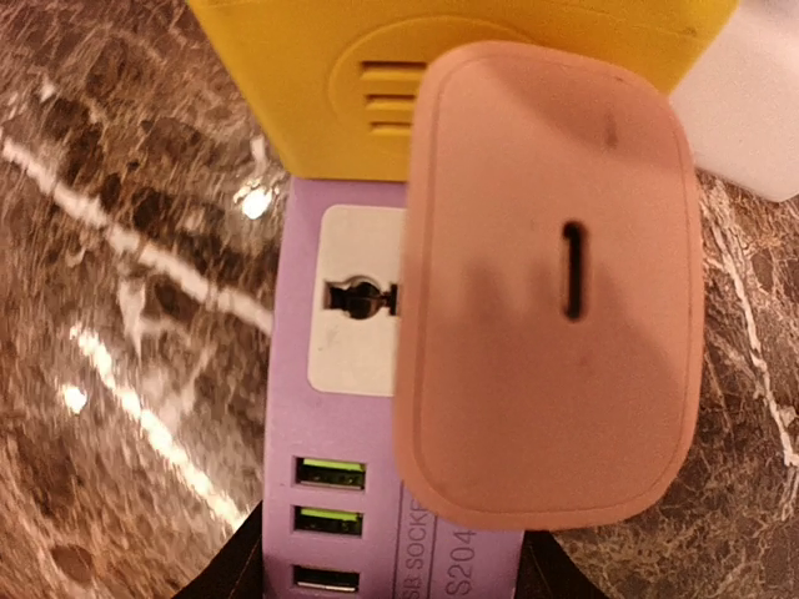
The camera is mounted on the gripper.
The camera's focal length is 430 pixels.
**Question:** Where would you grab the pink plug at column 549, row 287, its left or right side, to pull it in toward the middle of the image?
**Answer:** left

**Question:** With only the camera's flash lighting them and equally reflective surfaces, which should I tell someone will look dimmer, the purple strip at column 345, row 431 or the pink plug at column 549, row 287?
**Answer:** the purple strip

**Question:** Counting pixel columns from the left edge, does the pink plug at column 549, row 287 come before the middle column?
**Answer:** no

